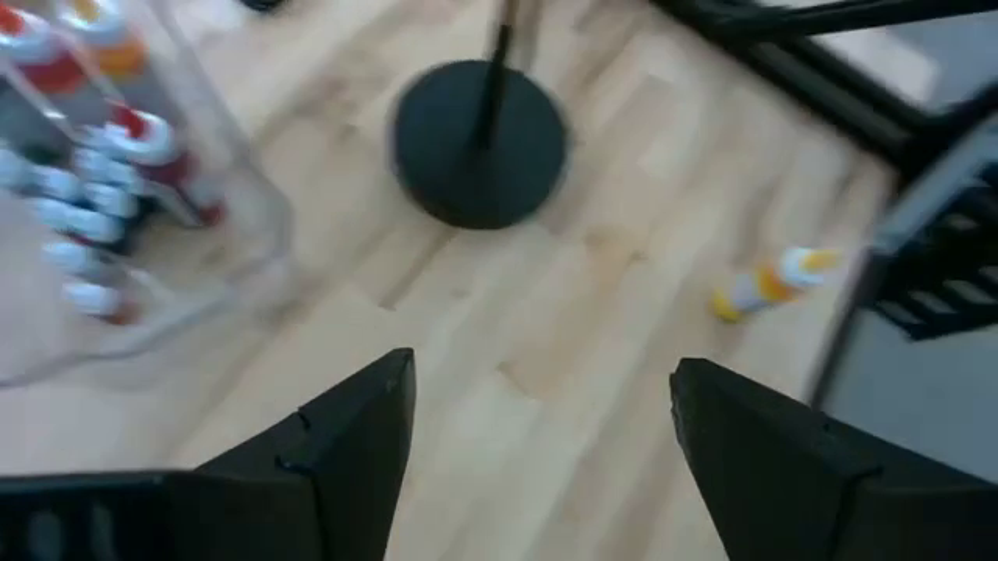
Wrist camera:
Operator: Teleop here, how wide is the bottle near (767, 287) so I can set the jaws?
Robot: approximately 3.1 cm
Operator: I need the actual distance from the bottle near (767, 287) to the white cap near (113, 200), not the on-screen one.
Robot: approximately 46.1 cm
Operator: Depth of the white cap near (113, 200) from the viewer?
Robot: approximately 33.1 cm
